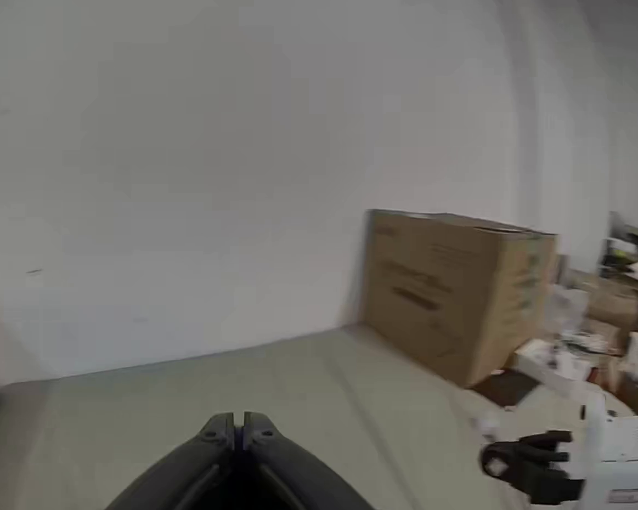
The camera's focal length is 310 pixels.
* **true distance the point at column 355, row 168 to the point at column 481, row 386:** 92.1 cm
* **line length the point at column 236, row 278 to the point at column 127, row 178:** 49.5 cm
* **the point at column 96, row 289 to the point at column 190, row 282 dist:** 31.5 cm
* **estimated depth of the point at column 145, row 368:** 89.8 cm
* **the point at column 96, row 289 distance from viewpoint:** 79.0 cm
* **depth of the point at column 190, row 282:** 95.8 cm
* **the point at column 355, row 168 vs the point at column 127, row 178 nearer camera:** the point at column 127, row 178
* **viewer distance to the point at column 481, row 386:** 93.4 cm
